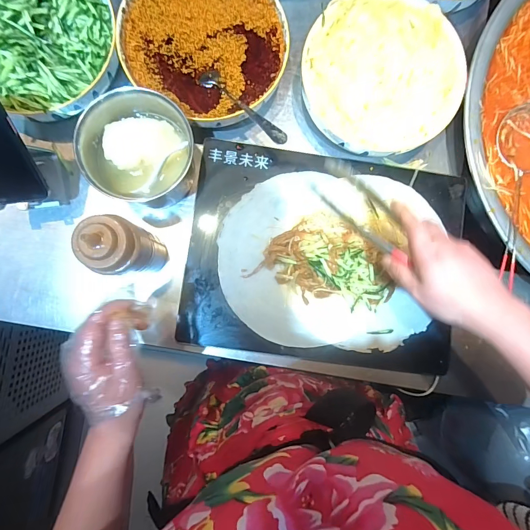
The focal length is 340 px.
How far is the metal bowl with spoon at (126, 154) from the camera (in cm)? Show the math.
Edge pixels: (133, 86), (133, 203)
Actual span across the view ≈ 15.6 cm
Apparent span = 203 − 86 = 117 px
Depth = focal length × actual span ÷ apparent span = 340 × 15.6 ÷ 117 = 45.3 cm
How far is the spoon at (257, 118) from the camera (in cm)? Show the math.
Edge pixels: (202, 74), (287, 139)
Actual span across the view ≈ 14.4 cm
Apparent span = √((287 − 202)² + (139 − 74)²) = 107 px
Depth = focal length × actual span ÷ apparent span = 340 × 14.4 ÷ 107 = 45.8 cm
